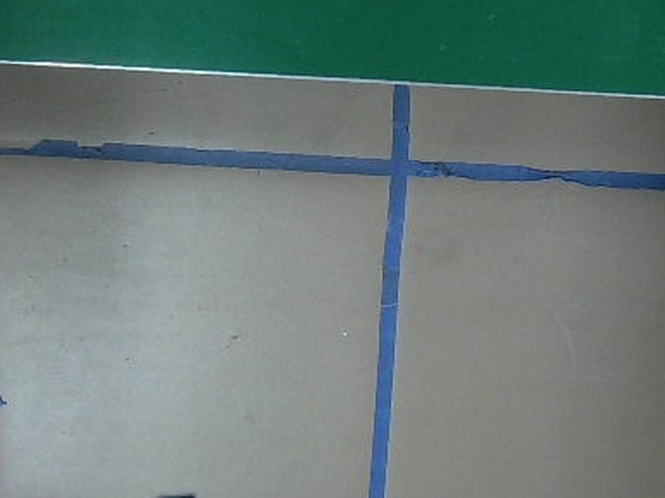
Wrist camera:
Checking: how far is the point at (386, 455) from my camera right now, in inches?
The depth is 20.1 inches.

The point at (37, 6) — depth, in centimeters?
It's roughly 39.7 centimeters from the lens.

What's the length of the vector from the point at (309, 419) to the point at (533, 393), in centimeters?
That's roughly 14.2 centimeters.

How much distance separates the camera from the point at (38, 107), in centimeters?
48.0 centimeters.

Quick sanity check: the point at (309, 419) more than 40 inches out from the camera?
no

